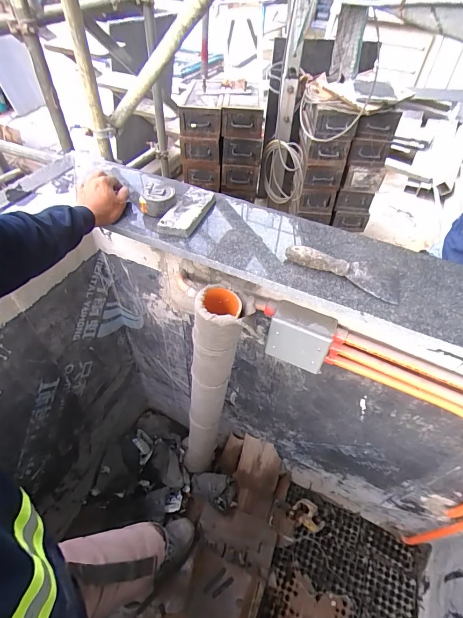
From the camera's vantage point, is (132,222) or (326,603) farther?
(326,603)

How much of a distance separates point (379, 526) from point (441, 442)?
2.382 feet

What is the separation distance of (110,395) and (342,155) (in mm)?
1751

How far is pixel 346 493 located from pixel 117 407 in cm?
89.6

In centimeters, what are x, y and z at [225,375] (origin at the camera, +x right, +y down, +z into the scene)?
(-1.3, 15.1, 75.1)

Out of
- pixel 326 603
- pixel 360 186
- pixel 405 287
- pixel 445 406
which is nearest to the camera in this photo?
pixel 405 287

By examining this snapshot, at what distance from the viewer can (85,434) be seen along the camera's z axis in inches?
43.39

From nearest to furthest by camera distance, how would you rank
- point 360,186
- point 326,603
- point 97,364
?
point 97,364 → point 326,603 → point 360,186

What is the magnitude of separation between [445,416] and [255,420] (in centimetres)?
59.2

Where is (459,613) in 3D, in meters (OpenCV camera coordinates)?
(0.647, 0.861, 0.937)

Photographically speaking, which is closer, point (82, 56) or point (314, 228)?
point (314, 228)

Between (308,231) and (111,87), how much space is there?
7.485 feet

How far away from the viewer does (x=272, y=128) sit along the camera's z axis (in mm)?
2228

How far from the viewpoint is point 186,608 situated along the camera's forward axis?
3.537ft

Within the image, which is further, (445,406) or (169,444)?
(169,444)

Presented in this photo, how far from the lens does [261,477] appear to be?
1.28 m

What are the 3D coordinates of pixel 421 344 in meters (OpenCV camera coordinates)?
(0.338, 0.064, 0.590)

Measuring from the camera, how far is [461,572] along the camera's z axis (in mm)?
991

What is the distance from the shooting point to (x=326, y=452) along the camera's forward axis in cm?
104.0

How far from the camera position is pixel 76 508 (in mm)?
1179

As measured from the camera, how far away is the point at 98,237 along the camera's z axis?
80.1cm

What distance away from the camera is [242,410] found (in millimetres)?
1112

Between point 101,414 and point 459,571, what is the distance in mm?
1228
